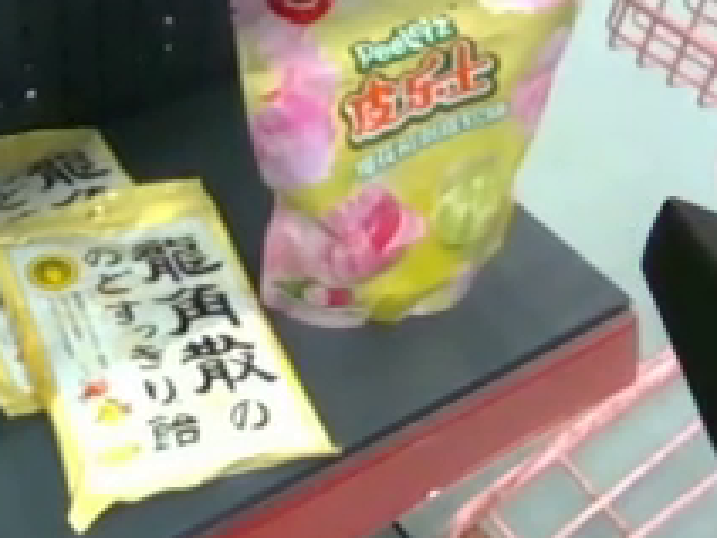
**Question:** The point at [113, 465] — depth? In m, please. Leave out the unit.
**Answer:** 0.496

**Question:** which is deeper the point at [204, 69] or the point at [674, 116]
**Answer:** point at [674, 116]

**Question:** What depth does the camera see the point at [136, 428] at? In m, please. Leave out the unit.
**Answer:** 0.507

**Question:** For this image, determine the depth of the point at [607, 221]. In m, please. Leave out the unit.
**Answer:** 1.471

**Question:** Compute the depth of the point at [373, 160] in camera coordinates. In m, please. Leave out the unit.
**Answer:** 0.548

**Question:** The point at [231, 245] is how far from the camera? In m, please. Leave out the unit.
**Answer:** 0.617

